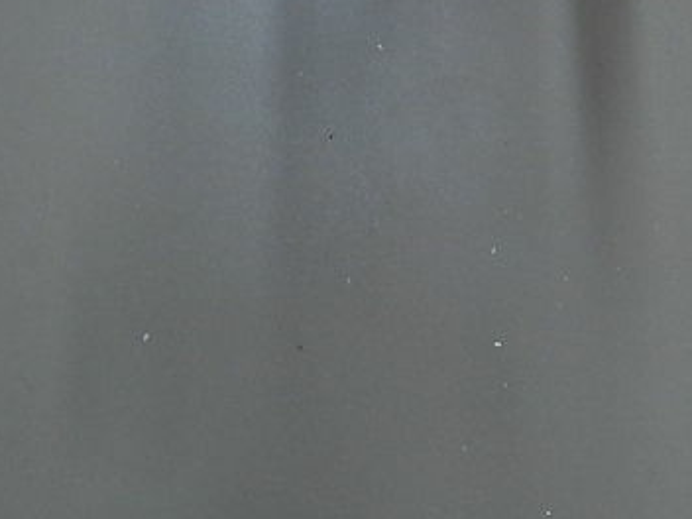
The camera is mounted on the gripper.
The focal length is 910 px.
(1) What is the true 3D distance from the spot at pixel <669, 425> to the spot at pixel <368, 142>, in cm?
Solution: Approx. 15.7 centimeters
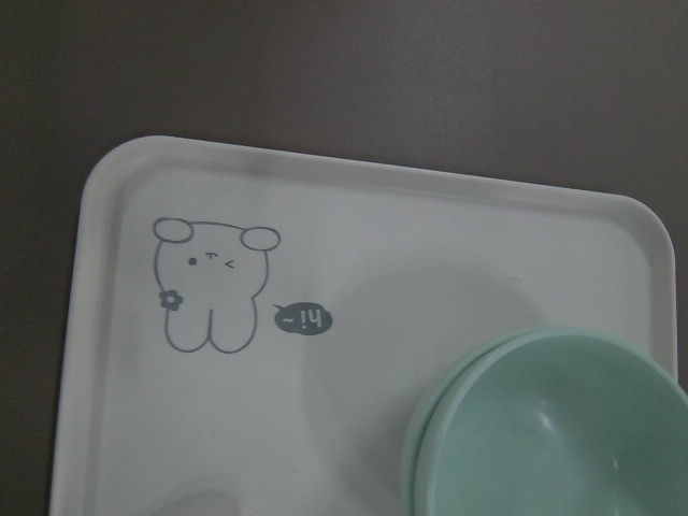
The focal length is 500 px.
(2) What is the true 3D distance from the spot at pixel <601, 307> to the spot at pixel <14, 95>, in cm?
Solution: Approx. 33.9 centimeters
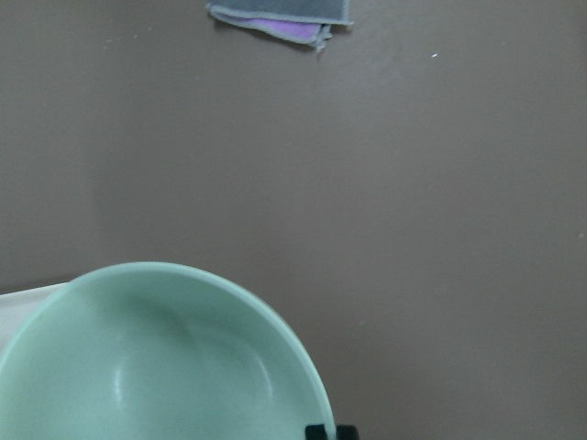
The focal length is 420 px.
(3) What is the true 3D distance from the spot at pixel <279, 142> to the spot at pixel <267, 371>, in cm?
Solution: Approx. 23.3 centimeters
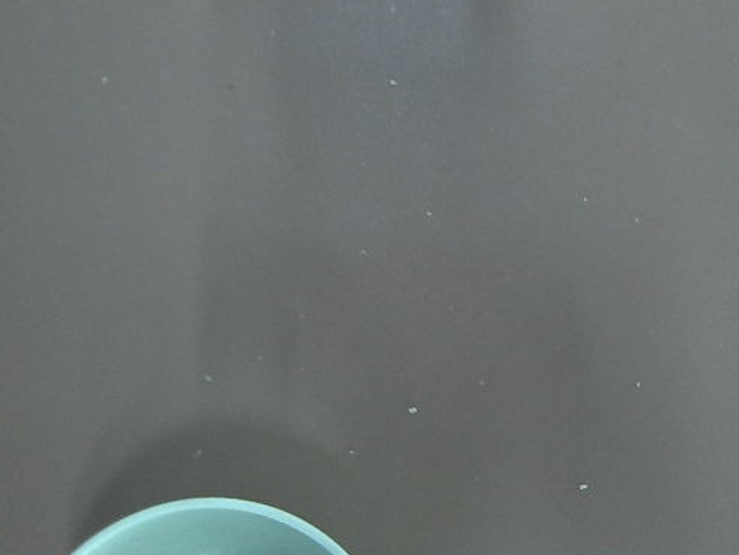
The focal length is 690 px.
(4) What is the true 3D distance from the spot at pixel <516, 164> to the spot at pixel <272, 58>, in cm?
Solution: Approx. 12.2 centimeters
